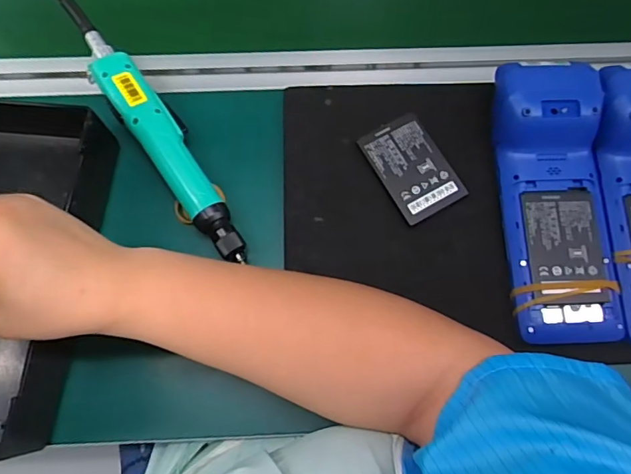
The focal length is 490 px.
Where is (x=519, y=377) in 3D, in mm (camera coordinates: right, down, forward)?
(110, 75, 257)

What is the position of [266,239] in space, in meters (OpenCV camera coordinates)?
(-0.040, 0.002, 0.408)

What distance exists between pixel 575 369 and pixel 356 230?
0.189 m

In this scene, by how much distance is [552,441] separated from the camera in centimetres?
22.5

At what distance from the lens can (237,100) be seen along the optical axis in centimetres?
44.9

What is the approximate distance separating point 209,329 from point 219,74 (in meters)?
0.279

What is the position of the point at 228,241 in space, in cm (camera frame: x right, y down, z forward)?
(-6.8, 0.3, 39.1)

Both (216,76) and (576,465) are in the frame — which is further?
(216,76)

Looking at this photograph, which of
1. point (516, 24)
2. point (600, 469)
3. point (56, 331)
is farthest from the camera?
point (516, 24)

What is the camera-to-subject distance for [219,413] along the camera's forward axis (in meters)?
0.382

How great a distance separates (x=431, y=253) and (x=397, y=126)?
0.369 ft

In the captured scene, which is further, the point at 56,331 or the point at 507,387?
the point at 56,331

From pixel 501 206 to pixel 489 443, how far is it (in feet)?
0.693

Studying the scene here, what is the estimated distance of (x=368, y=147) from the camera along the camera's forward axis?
16.25 inches

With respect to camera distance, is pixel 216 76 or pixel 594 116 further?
pixel 216 76

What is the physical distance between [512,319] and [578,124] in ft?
0.525

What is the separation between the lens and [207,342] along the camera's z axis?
0.305m

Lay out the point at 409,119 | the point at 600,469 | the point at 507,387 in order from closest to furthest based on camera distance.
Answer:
the point at 600,469
the point at 507,387
the point at 409,119

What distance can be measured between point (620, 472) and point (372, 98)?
32.6 cm

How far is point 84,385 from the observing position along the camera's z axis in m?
0.388

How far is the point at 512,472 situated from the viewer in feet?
0.737

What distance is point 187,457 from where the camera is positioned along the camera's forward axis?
42.1 centimetres

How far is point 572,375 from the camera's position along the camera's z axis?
278mm
